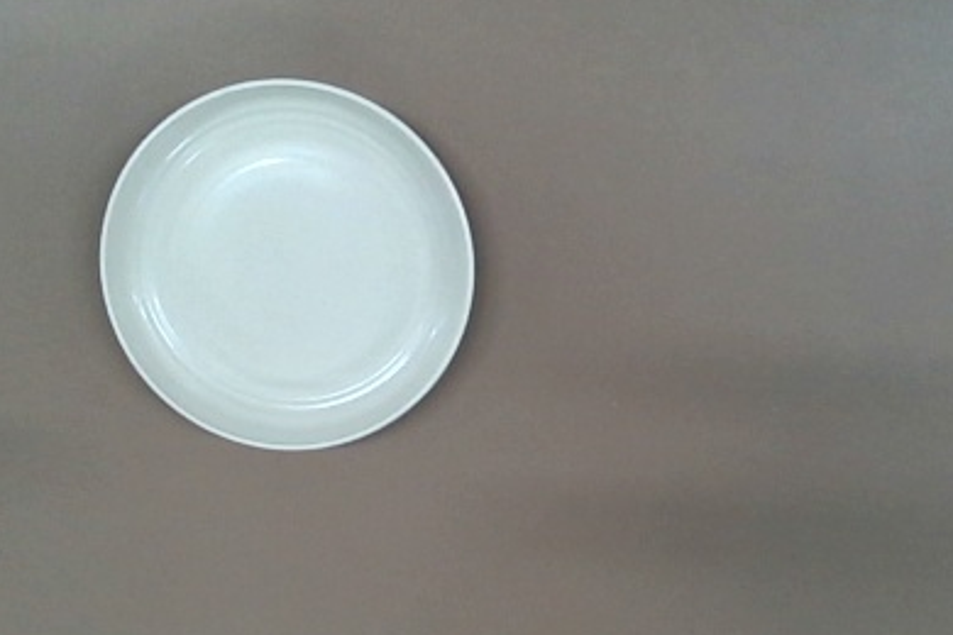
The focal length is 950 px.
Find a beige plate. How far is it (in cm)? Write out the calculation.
Pixel: (287, 264)
Edges: (152, 130), (422, 400)
Size in pixels = sqrt((422 - 152)^2 + (400 - 130)^2) = 382 px
Physical size: about 20.1 cm
Distance from the camera = focal length * physical size / size in pixels = 950 * 20.1 / 382 = 50.0 cm
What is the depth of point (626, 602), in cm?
57.9
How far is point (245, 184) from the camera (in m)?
0.512
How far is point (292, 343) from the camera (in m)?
0.536
